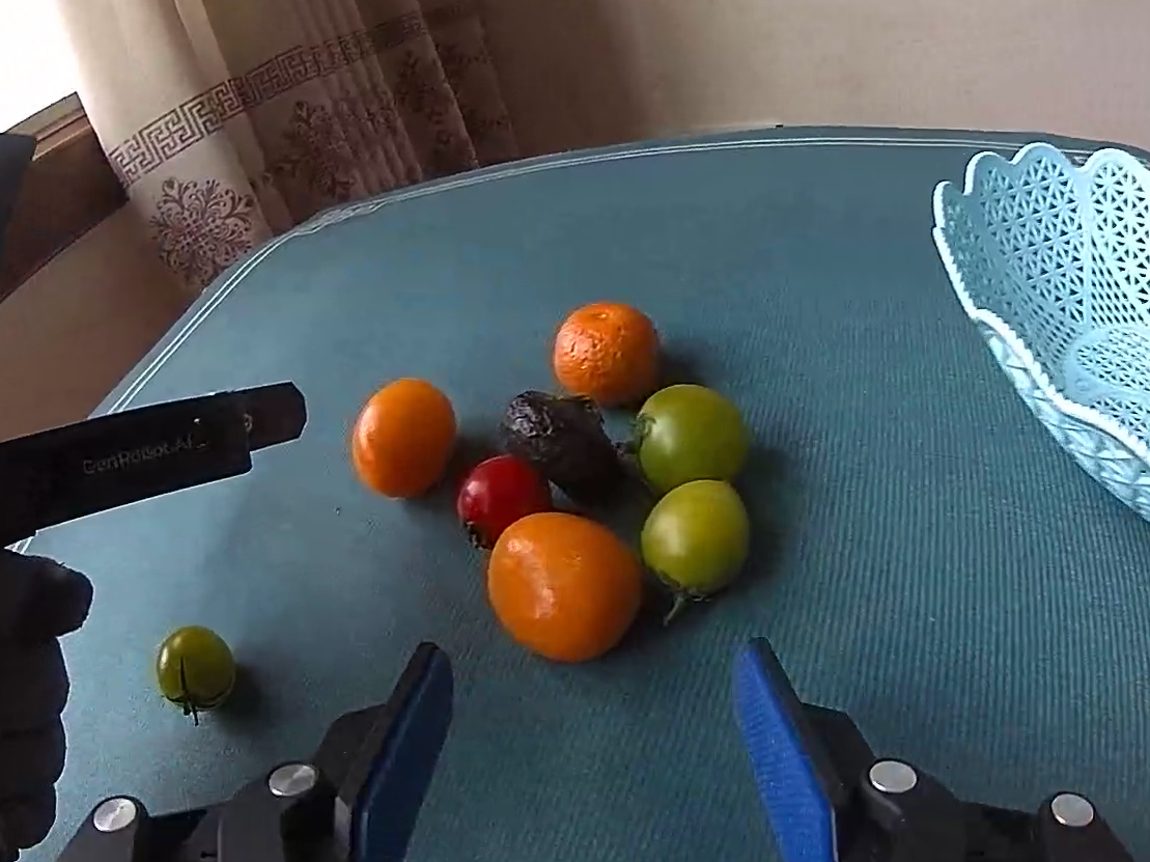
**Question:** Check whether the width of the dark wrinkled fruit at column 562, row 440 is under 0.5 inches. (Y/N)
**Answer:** N.

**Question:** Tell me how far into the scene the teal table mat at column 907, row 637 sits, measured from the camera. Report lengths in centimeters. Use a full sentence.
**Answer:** The estimated depth of the teal table mat at column 907, row 637 from the camera is 14.6 centimeters.

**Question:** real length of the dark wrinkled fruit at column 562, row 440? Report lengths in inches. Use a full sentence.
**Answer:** Based on the photo, the length of the dark wrinkled fruit at column 562, row 440 is estimated at 1.6 inches.

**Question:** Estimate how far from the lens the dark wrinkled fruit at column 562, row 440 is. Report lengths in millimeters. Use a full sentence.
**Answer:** Seen from the camera, the dark wrinkled fruit at column 562, row 440 lies at a depth of 181 millimeters.

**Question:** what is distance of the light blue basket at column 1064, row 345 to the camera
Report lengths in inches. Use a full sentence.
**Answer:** The light blue basket at column 1064, row 345 has a depth from the camera of 7.4 inches.

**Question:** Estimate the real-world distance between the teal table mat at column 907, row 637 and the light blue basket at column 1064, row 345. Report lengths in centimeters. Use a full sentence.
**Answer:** As the crow flies, the teal table mat at column 907, row 637 to the light blue basket at column 1064, row 345 is 14.0 centimeters.

